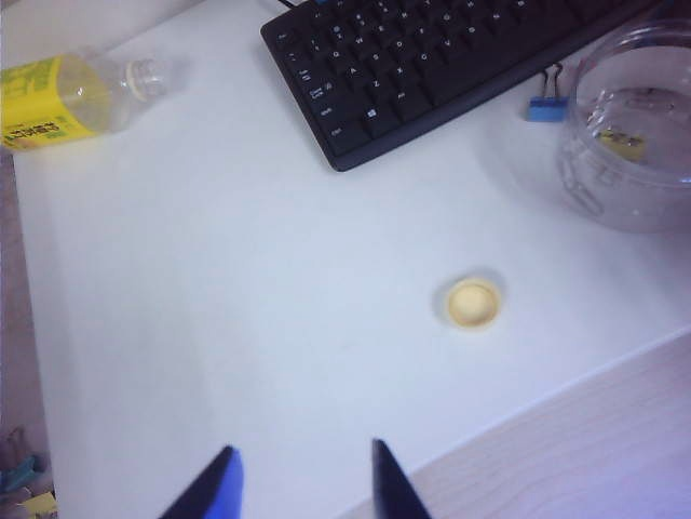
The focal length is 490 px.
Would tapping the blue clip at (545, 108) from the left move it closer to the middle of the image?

no

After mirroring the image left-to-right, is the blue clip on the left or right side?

left

